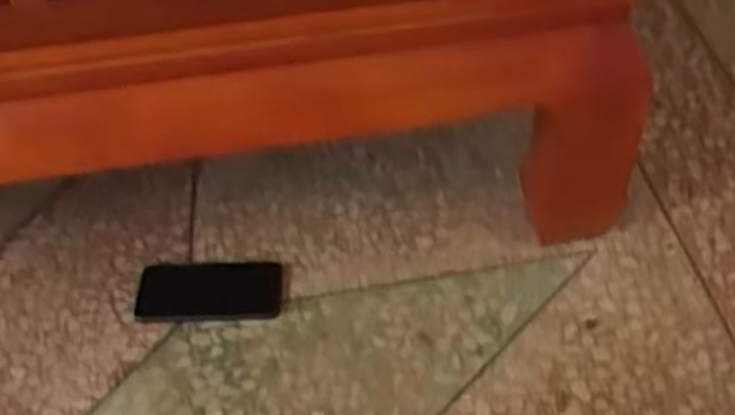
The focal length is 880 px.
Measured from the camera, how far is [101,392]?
2.983 feet

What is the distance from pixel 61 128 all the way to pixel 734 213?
0.756 m

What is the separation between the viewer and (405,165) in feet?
3.627

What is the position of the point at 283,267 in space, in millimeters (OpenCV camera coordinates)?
(-97, 69, 1016)

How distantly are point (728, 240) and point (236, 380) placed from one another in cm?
58.3

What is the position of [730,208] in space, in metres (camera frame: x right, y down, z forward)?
(0.430, 0.001, 1.050)

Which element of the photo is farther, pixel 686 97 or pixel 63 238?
pixel 686 97

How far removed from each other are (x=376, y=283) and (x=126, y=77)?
14.53 inches

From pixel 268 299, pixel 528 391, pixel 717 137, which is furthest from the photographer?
pixel 717 137

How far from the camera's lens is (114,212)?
43.15 inches

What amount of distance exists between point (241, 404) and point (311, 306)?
0.148 m

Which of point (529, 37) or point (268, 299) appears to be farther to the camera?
point (268, 299)

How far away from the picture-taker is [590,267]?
1001 millimetres

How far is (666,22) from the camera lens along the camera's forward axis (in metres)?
1.301

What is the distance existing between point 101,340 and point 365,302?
11.44 inches

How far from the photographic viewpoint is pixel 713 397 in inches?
34.91

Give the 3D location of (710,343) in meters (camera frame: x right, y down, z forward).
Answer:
(0.362, 0.143, 0.931)

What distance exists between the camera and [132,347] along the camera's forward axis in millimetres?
949

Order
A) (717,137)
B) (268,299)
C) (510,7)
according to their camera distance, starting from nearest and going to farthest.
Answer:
(510,7)
(268,299)
(717,137)

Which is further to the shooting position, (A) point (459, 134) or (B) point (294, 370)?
(A) point (459, 134)

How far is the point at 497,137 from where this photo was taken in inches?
45.18

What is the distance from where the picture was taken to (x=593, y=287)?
0.979m

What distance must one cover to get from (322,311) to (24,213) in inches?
16.56
